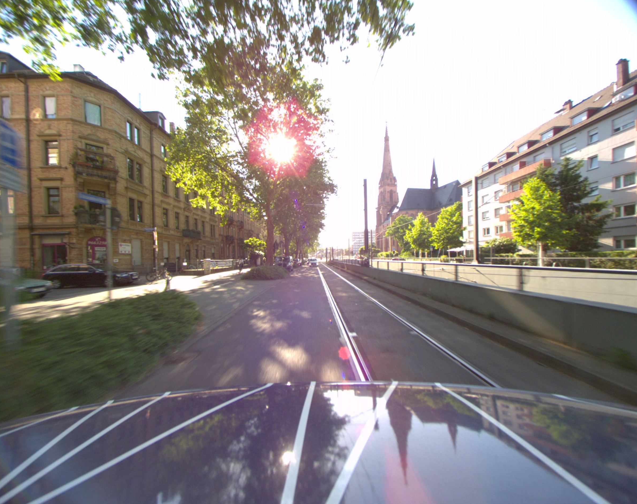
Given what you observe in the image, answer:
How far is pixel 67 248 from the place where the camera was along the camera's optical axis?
58.2 feet

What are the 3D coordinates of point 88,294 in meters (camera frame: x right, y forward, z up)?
(-11.32, 11.63, -2.11)

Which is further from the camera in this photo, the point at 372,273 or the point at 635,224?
the point at 635,224

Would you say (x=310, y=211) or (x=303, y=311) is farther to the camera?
(x=310, y=211)

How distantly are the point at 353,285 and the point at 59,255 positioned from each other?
2344 centimetres

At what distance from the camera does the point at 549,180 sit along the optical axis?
25769 millimetres

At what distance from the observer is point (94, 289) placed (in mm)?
13888

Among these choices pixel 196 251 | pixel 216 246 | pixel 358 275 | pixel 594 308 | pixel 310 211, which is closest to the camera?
pixel 594 308

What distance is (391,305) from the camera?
8211mm

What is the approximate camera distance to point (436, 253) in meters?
79.3

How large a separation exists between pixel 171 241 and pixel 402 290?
26.2 m

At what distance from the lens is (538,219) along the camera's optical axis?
74.6 feet

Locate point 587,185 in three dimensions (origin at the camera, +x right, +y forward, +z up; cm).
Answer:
(2753, 2564, 669)

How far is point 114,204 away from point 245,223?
123 feet

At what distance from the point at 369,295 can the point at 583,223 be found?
30.1m

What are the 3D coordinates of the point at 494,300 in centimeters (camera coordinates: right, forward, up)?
(351, 487, -98)

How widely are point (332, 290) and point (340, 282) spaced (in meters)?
3.66

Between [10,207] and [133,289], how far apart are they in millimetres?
13404

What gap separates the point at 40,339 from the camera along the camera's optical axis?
117 inches

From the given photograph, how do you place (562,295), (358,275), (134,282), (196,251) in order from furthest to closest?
(196,251) > (358,275) > (134,282) > (562,295)

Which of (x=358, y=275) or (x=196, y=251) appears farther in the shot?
(x=196, y=251)

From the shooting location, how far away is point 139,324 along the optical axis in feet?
14.4

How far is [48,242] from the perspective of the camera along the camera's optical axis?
17.9m
